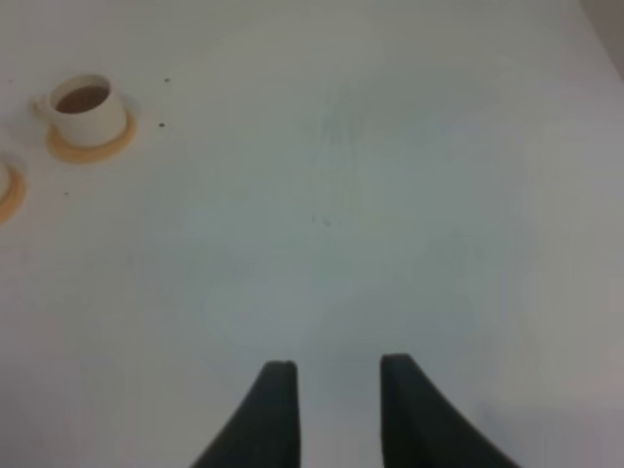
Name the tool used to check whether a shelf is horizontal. A spirit level.
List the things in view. A white cup on a round tan coaster, part of another white item on a similar coaster, a pale tabletop and two dark gripper fingers.
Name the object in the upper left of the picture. It is a small white cup holding a dark liquid, on a tan coaster.
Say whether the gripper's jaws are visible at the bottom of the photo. Yes, they are.
Report the depth value at the spot at x=84, y=280. Give it in millimeters. 429 millimeters
